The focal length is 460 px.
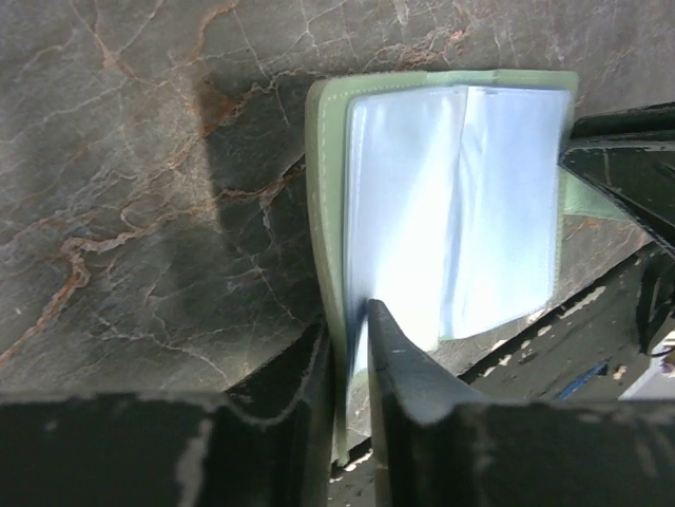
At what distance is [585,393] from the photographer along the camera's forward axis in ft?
0.959

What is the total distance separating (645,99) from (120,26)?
252 mm

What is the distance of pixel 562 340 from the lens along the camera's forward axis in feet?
0.843

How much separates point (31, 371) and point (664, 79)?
30.7 centimetres

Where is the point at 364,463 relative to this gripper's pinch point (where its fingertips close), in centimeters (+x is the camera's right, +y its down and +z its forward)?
(0.7, 6.7, 3.8)

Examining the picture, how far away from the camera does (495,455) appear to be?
1.22 inches

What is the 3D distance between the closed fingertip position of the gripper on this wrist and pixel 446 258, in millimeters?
46

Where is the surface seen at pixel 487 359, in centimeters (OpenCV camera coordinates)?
(7.4, 5.2, 22.0)

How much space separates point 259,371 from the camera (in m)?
0.091

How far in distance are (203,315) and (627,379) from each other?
329 mm

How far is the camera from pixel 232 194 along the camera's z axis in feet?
0.403

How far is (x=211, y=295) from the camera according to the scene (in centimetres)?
12.8

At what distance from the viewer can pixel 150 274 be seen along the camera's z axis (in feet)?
0.382

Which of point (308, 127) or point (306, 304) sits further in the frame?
point (306, 304)

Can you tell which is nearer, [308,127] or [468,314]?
[308,127]

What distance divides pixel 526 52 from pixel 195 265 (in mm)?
144

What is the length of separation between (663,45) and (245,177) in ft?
0.781

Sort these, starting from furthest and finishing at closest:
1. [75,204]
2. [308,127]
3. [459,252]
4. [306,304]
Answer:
[459,252], [306,304], [308,127], [75,204]

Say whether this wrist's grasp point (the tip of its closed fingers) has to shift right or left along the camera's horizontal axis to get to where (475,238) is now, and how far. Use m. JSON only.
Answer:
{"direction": "right", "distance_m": 0.050}

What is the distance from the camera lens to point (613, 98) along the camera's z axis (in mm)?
215

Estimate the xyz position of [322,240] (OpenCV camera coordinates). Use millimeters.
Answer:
(-4, -4, 130)

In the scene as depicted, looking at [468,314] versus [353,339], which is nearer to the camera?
[353,339]

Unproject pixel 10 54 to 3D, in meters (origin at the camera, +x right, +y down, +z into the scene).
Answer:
(-0.063, -0.038, 0.090)

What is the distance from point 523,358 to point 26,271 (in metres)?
0.221

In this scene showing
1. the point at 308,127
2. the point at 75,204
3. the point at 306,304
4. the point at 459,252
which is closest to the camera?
the point at 75,204

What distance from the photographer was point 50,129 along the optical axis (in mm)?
96

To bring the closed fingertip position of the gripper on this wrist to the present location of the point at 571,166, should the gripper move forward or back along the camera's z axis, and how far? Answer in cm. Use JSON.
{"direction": "forward", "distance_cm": 4.0}
